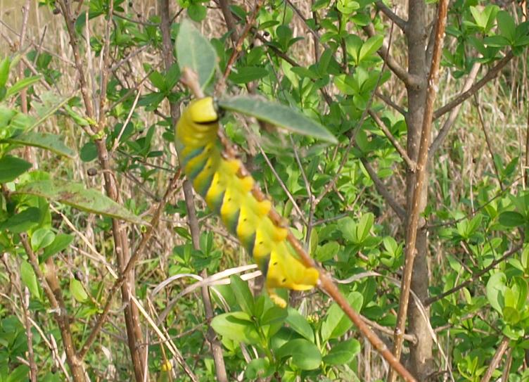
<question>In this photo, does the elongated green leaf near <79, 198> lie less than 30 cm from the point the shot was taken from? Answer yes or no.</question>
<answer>no</answer>
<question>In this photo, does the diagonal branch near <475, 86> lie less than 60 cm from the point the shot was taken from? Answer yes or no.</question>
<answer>no</answer>
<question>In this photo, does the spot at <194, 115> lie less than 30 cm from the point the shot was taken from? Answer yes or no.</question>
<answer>no</answer>
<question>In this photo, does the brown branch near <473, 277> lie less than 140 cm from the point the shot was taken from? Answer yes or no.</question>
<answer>yes</answer>
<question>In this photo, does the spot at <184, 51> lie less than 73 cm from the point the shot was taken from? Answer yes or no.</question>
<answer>yes</answer>
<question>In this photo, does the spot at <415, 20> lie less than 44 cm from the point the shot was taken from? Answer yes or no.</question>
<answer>no</answer>
